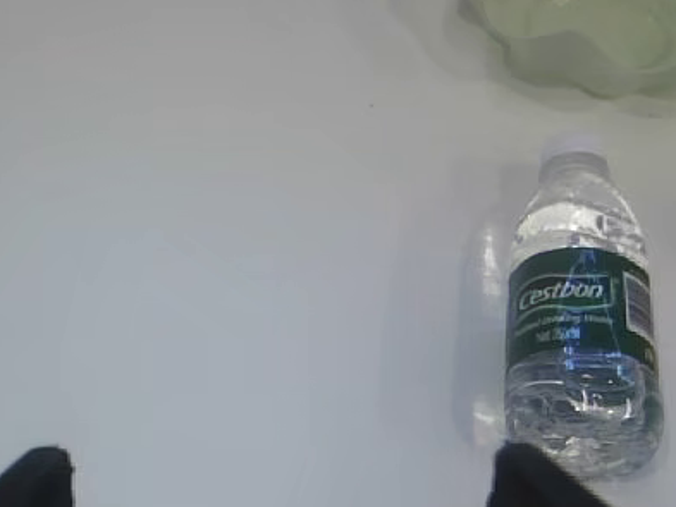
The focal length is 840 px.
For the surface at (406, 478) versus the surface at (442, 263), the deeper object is the surface at (442, 263).
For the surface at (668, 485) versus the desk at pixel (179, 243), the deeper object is the desk at pixel (179, 243).
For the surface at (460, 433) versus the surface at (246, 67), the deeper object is the surface at (246, 67).
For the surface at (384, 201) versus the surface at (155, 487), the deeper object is the surface at (384, 201).
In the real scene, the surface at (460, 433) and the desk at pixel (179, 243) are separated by 17.2 cm, point to point.
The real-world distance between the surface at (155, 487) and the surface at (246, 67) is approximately 28.4 cm.
